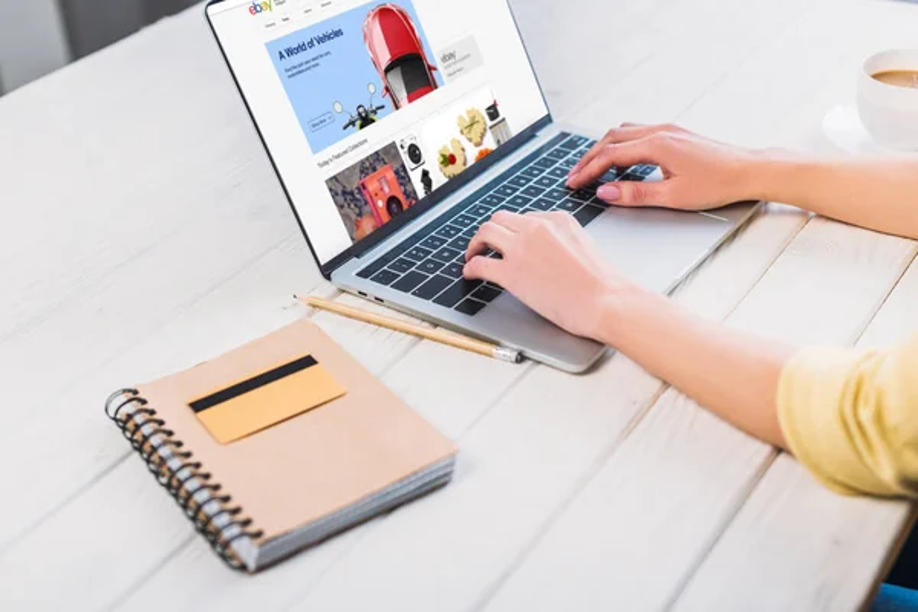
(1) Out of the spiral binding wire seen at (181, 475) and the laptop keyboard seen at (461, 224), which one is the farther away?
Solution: The laptop keyboard
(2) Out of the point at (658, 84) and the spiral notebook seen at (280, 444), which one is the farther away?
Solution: The point at (658, 84)
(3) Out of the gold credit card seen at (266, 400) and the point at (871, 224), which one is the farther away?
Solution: The point at (871, 224)
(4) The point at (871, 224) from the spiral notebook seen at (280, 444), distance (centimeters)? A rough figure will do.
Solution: 46 centimeters
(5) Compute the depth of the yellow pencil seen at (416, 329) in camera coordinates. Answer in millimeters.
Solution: 1080 millimeters
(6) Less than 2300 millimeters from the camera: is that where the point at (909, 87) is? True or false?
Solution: True
